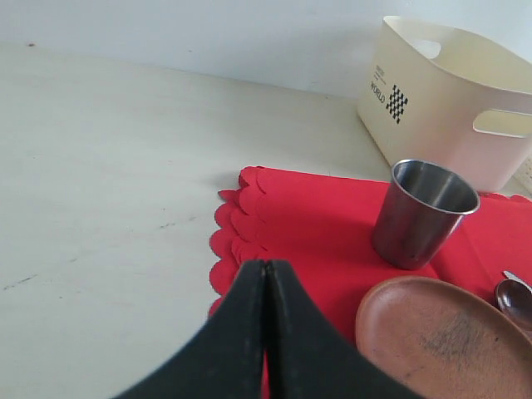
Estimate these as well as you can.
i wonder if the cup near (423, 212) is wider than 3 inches No.
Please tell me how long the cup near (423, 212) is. 3.8 inches.
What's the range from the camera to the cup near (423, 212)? 13.0 inches.
